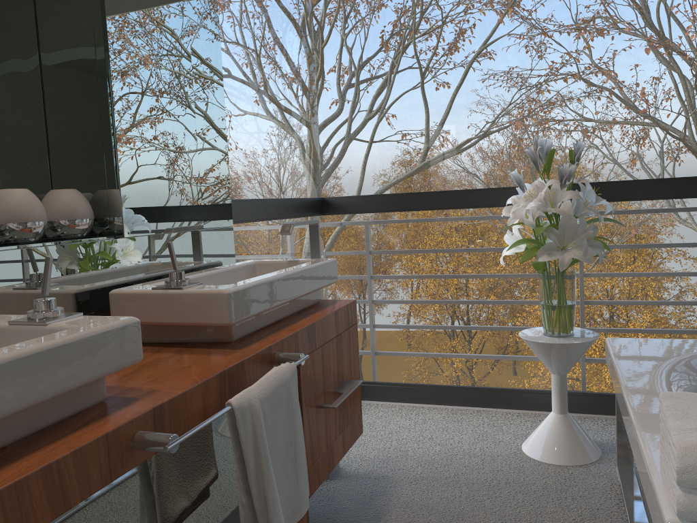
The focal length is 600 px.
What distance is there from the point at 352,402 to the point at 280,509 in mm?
819

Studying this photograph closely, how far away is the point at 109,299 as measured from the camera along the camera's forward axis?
1.53m

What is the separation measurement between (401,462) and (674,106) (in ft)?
10.6

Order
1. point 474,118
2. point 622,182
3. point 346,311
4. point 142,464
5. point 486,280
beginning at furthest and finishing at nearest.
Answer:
point 486,280 → point 474,118 → point 622,182 → point 346,311 → point 142,464

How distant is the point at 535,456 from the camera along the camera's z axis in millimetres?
2386

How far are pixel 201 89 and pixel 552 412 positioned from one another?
1.83 m

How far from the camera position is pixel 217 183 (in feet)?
7.03

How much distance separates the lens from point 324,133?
18.5 ft

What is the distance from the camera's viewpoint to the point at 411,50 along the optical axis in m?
5.19

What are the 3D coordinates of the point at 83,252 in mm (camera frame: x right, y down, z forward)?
(-673, -6, 1532)

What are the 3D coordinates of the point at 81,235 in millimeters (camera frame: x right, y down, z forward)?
(-702, -51, 1587)

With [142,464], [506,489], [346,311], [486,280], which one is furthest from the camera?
[486,280]

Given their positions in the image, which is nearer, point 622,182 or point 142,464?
point 142,464

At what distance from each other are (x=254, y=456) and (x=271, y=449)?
0.07m

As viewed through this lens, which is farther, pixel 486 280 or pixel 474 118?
pixel 486 280

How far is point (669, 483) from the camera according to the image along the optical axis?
3.50 ft

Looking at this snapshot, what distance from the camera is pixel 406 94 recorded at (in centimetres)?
527

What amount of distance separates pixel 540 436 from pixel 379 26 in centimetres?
412

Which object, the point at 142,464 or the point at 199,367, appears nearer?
the point at 142,464

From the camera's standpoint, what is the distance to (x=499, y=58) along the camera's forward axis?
16.1 ft

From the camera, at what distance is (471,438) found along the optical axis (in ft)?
8.59

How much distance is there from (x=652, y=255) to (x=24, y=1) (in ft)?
113

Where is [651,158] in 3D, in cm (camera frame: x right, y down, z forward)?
(208, -67, 415)
